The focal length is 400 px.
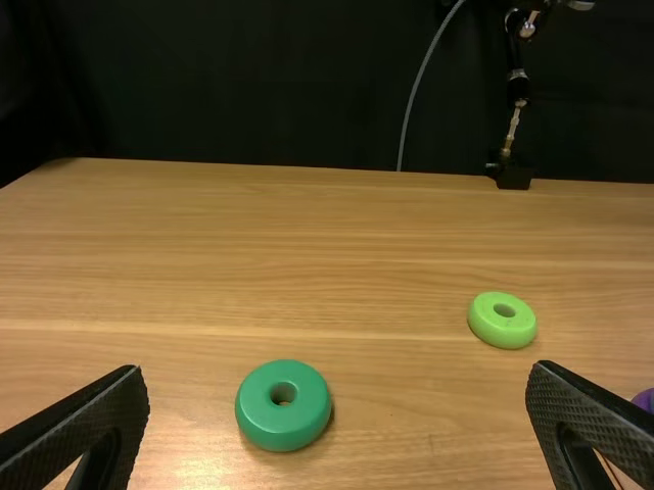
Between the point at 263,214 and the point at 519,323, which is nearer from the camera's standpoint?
the point at 519,323

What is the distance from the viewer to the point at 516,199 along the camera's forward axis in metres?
0.550

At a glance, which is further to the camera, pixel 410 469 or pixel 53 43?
pixel 53 43

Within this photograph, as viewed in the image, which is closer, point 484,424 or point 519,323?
point 484,424

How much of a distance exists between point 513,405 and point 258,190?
0.389m

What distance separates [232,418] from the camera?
245 millimetres

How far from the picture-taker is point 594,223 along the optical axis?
0.500 metres

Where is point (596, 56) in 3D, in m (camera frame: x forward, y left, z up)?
(0.644, -0.432, 0.304)

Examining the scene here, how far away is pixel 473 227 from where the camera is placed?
47.5cm

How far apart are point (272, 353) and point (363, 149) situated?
0.493m

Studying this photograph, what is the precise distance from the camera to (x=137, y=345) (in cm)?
29.2

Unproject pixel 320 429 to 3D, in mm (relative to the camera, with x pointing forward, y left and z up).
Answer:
(230, 6, -108)

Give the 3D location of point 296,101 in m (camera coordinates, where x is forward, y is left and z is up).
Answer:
(0.662, 0.056, 0.235)

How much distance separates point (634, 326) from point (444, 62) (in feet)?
1.531

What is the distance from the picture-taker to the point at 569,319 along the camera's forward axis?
0.341 m

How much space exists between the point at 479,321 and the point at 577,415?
259 millimetres

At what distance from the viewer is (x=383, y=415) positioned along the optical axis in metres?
0.252

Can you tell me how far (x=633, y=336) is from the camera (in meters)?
0.327

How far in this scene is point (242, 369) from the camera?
10.96 inches

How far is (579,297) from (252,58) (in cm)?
55.7

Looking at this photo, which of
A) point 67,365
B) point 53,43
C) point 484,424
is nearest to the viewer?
point 484,424

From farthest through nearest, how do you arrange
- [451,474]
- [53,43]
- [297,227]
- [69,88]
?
[69,88]
[53,43]
[297,227]
[451,474]

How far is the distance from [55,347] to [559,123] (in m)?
0.785
